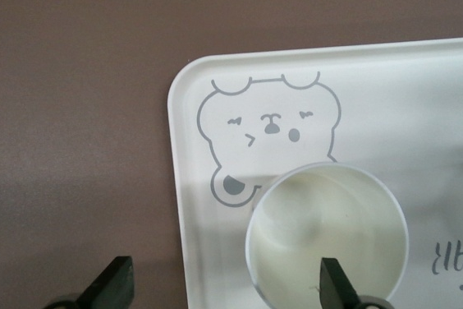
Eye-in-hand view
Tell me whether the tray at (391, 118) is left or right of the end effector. right
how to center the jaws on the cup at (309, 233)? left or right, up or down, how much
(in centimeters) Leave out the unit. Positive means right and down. [5.5, -0.1]
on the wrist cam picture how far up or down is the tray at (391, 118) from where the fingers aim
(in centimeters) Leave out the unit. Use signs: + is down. -8.2
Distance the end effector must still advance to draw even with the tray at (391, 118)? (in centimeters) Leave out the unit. 7.7
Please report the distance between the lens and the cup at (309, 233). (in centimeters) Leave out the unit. 22.6
